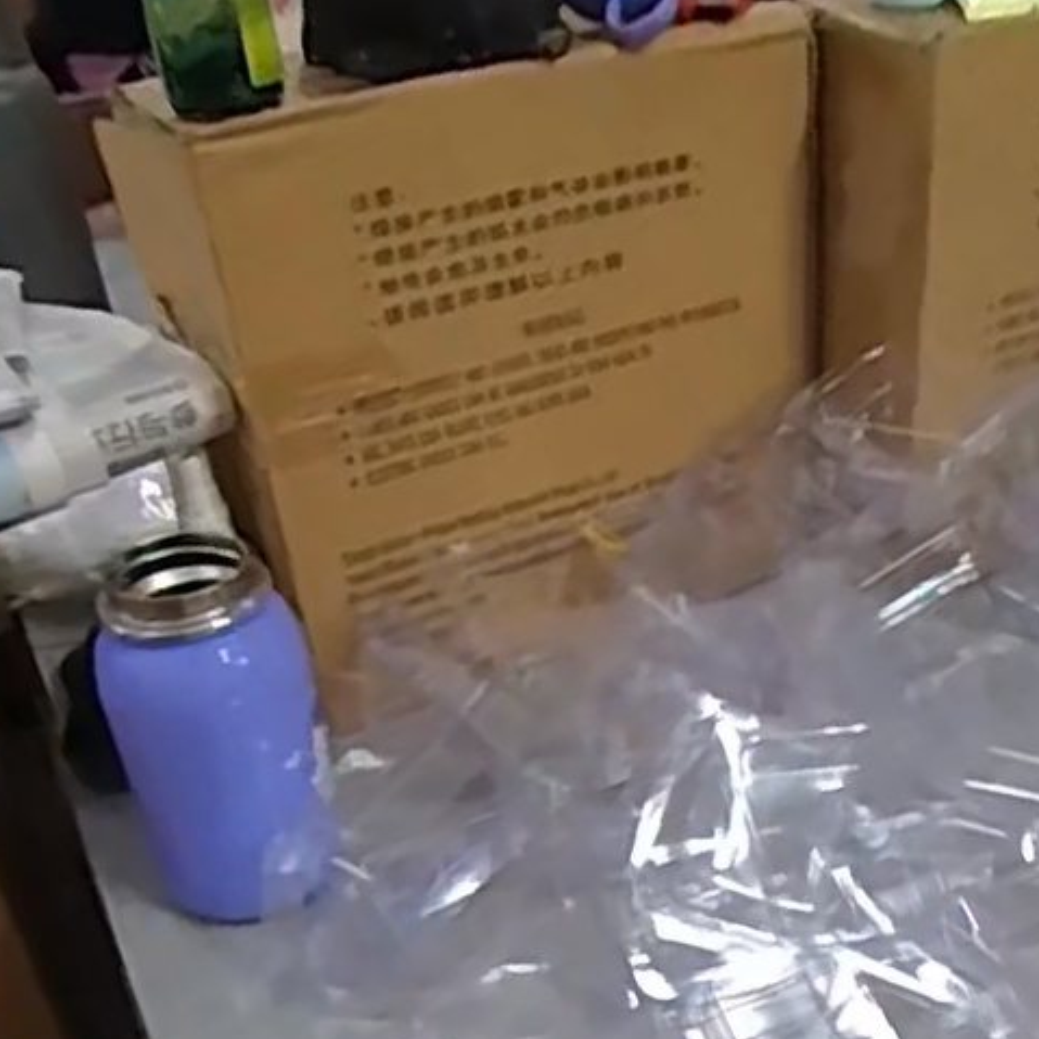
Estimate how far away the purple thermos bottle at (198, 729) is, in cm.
52.9
